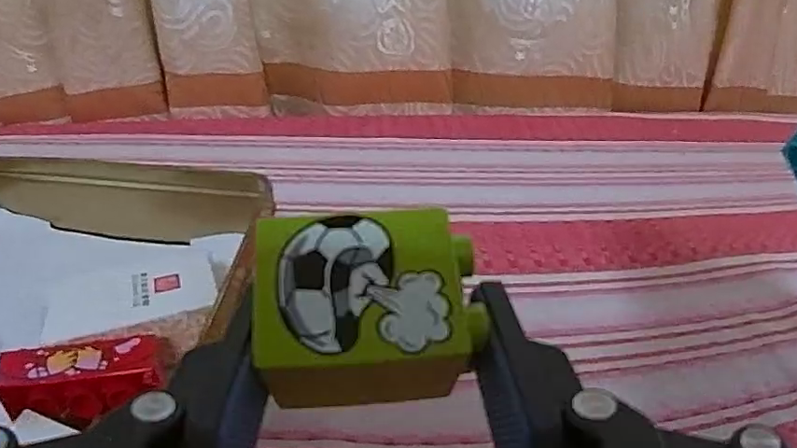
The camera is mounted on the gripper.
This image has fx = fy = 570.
Does dragging the gold tin tray at (x=117, y=195) leftward take it away from the middle of the image?
A: no
B: yes

B: yes

Which side edge of the frame is the gold tin tray at (x=117, y=195) farthest from: right or left?
A: right
B: left

A: right

